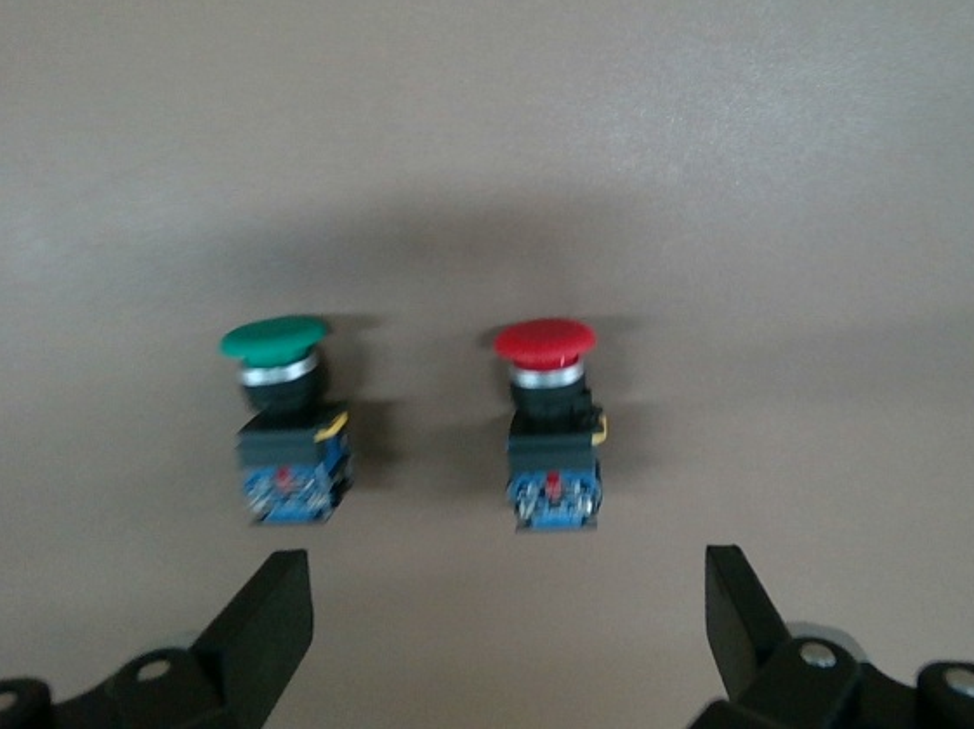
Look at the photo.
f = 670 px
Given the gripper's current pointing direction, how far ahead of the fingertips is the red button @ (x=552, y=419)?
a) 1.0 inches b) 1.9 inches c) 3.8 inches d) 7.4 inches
c)
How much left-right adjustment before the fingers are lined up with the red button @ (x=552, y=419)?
right 0.5 inches
